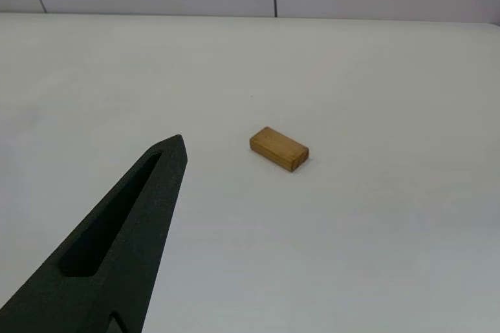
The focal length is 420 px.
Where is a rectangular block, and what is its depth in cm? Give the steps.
Location: (279, 149)
Opposite edges: (254, 135), (303, 162)
Apparent size = √((303 − 254)² + (162 − 135)²) = 56 px
Real size ≈ 6.1 cm
Depth = focal length × real size / apparent size = 420 × 6.1 / 56 = 45.8 cm
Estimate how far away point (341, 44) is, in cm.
64.1
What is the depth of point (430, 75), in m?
0.574
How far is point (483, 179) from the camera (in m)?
0.423
